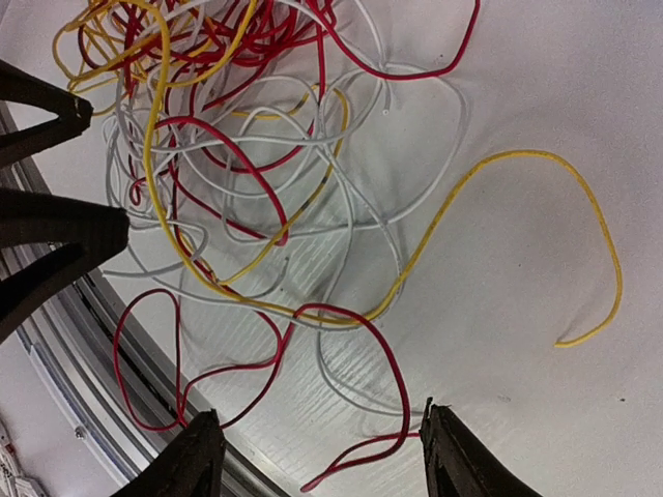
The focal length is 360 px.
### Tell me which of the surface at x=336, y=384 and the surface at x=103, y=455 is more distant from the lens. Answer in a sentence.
Of the two, the surface at x=336, y=384 and the surface at x=103, y=455, the farther is the surface at x=103, y=455.

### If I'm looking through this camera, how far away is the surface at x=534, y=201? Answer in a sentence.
From the lens, the surface at x=534, y=201 is about 10.7 cm away.

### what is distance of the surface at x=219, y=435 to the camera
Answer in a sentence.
The range from the camera to the surface at x=219, y=435 is 9.3 cm.

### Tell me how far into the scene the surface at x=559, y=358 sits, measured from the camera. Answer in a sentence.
Measured from the camera, the surface at x=559, y=358 is 10.9 cm away.

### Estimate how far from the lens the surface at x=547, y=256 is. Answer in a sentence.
From where the picture was taken, the surface at x=547, y=256 is about 10.8 cm away.

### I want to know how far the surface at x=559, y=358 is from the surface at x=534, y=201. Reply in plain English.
Straight-line distance, the surface at x=559, y=358 to the surface at x=534, y=201: 6.0 cm.

